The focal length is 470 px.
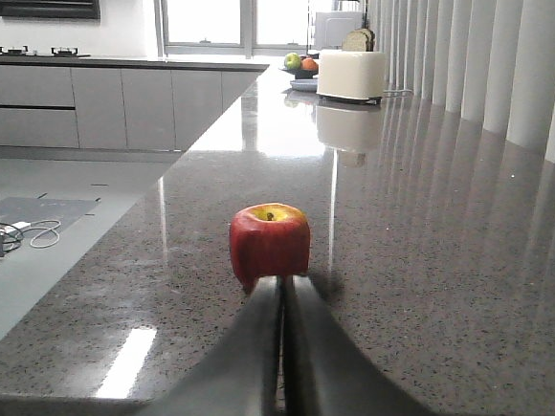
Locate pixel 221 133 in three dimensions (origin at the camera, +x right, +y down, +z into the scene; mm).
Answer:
(-128, -171, 1077)

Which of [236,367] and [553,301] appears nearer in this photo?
[236,367]

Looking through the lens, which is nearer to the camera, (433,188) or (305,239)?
(305,239)

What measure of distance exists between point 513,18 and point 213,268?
0.94m

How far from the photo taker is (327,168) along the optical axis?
2.554 ft

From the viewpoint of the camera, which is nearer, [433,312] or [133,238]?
[433,312]

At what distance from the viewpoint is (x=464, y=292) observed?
0.40 metres

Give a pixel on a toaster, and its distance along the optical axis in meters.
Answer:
(353, 74), 1.494 meters

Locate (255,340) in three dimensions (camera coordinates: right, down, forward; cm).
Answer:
(-0.4, 2.4, 8.6)

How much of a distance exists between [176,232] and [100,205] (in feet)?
9.45

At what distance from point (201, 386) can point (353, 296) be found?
32.5 centimetres

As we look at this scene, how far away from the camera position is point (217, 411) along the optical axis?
65 mm

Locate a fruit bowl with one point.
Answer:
(300, 66)

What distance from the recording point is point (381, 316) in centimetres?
36.1

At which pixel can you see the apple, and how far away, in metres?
(269, 243), 0.381 metres

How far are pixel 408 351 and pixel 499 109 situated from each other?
946 mm

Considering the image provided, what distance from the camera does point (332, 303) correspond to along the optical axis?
37.4 centimetres

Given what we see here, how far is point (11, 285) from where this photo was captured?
7.125 feet

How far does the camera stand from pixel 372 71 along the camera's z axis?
4.861 ft

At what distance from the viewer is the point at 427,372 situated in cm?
30.6
